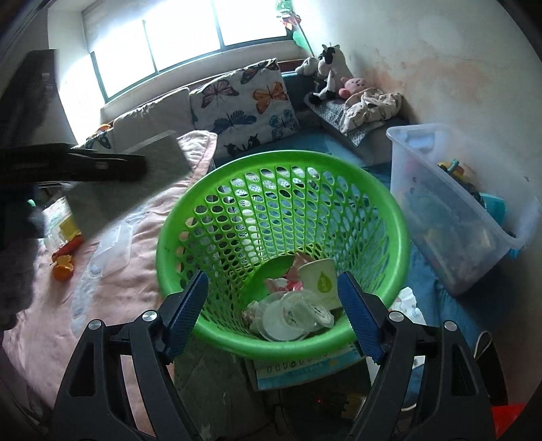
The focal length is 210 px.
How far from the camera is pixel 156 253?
198 mm

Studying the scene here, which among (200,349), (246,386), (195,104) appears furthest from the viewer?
(195,104)

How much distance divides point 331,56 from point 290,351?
1.239 meters

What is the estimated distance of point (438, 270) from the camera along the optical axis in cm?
38.3

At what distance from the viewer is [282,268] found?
424 millimetres

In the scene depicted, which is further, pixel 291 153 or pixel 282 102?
pixel 282 102

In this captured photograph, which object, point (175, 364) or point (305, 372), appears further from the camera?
point (305, 372)

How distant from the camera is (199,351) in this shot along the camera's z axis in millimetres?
179

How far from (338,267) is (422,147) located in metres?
0.483

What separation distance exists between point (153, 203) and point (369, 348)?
1.096ft

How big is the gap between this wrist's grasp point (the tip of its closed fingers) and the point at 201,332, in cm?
7.7

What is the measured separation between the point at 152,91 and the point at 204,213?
195.6cm

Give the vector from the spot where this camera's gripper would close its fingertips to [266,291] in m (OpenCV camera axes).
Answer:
(-0.014, 0.105, 0.259)

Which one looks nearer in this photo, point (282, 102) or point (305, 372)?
point (305, 372)

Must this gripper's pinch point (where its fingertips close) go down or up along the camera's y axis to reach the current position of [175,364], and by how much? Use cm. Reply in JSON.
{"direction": "down", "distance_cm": 8.6}

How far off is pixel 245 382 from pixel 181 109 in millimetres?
1241

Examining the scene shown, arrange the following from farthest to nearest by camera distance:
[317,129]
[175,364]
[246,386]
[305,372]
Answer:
[317,129] > [305,372] > [246,386] > [175,364]

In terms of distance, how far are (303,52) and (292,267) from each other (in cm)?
192.6

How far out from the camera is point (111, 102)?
137.7 centimetres

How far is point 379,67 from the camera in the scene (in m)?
0.700

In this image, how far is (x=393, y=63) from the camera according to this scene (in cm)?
59.5

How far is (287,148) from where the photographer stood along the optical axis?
3.365ft

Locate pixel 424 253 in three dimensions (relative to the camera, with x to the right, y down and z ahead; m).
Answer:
(0.397, 0.089, 0.434)

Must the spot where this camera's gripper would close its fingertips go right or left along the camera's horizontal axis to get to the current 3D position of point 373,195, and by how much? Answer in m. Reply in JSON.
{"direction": "right", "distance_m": 0.120}

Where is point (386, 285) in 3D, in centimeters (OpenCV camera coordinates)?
(9.5, 5.6, 15.1)

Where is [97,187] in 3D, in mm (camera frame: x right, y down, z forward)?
(-125, -22, 108)

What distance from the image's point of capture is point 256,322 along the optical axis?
0.322m
